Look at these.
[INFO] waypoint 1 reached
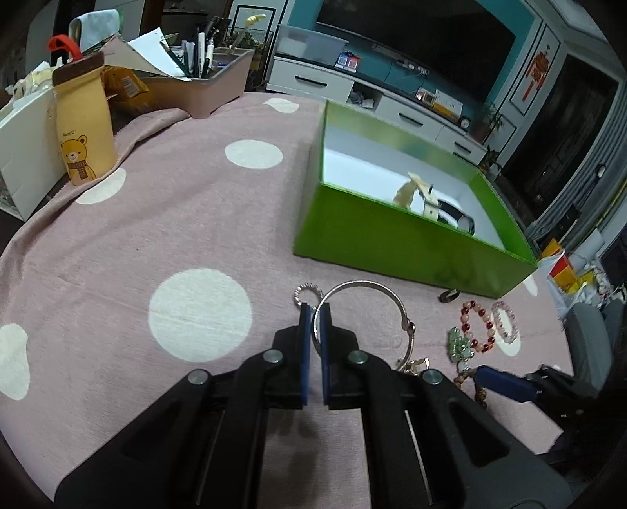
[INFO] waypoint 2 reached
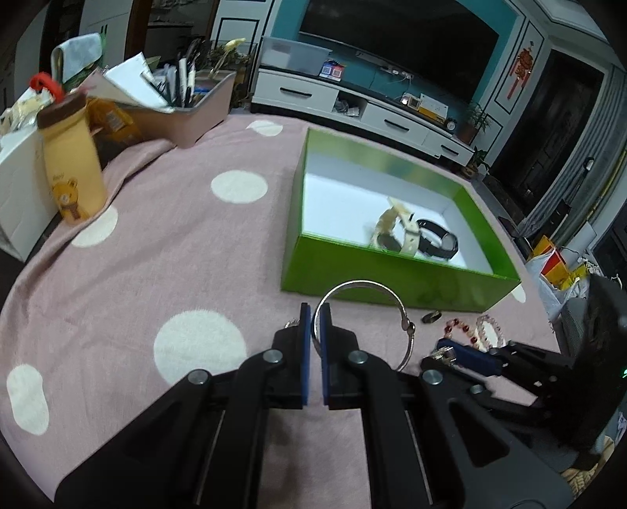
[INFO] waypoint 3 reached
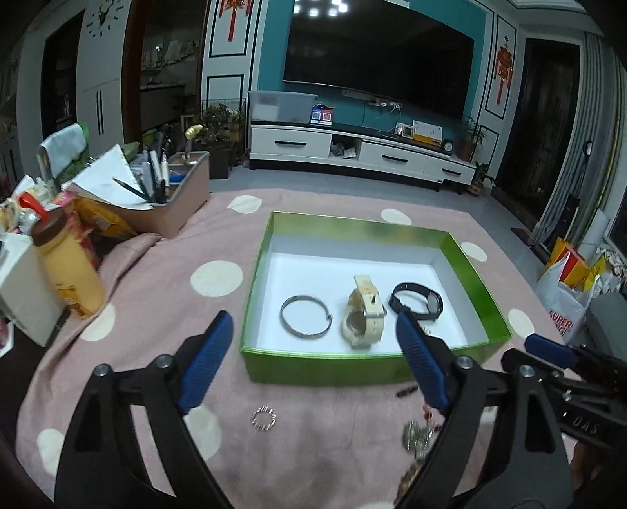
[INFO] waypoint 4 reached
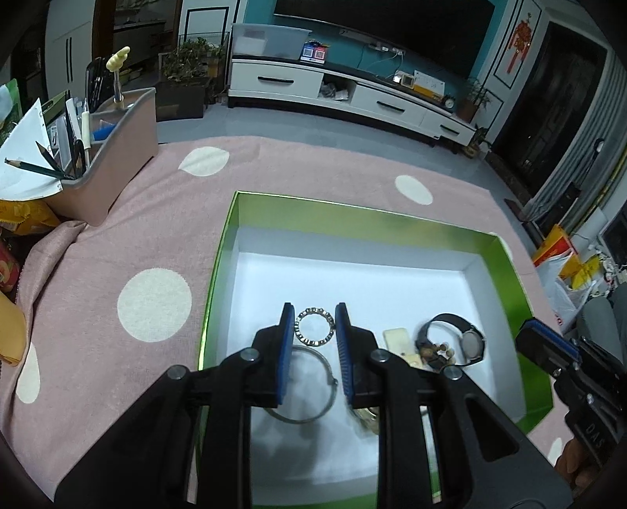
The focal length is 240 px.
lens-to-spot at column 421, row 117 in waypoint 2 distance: 163.3 centimetres
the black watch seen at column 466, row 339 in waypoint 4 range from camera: 19.2 centimetres
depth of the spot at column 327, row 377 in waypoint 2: 7.2 centimetres
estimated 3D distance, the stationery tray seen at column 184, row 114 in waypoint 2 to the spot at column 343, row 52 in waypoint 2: 188.6 centimetres
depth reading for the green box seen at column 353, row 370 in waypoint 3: 18.2 centimetres
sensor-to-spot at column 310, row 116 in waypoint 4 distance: 152.5 centimetres
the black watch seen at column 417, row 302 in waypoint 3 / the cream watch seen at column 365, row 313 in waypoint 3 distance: 13.4 centimetres
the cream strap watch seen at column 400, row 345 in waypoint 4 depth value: 13.8 centimetres
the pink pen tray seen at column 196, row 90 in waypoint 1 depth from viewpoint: 26.5 centimetres
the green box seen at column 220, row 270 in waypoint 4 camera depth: 13.1 centimetres
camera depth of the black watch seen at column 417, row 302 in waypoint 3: 31.2 centimetres
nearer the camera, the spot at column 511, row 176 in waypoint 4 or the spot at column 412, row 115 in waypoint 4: The spot at column 412, row 115 in waypoint 4
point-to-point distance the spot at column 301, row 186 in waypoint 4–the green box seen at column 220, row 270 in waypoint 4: 19.4 centimetres
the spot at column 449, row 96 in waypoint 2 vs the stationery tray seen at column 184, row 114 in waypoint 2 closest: The stationery tray seen at column 184, row 114 in waypoint 2
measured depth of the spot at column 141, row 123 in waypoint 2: 25.8 centimetres
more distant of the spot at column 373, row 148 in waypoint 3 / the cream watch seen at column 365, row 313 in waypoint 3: The spot at column 373, row 148 in waypoint 3
